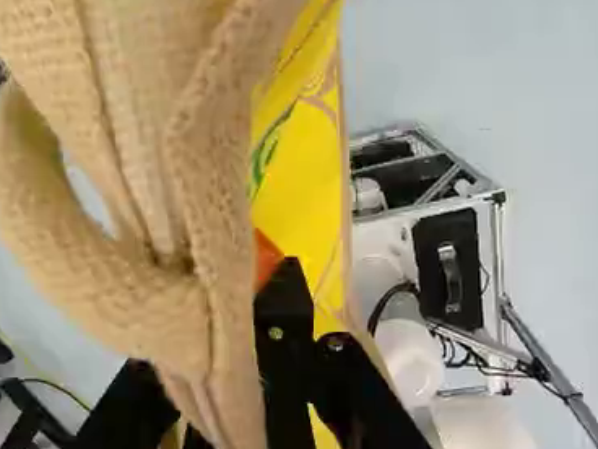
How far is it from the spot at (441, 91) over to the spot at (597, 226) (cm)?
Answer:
Estimated: 74.6 cm.
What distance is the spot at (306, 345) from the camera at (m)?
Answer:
Maybe 0.137 m.
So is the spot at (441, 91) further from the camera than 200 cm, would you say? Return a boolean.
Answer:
False
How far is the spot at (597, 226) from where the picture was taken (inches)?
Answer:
About 57.9 in.
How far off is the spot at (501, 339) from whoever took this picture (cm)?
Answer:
Somewhere near 92.4 cm.
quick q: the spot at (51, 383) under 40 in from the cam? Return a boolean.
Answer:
False
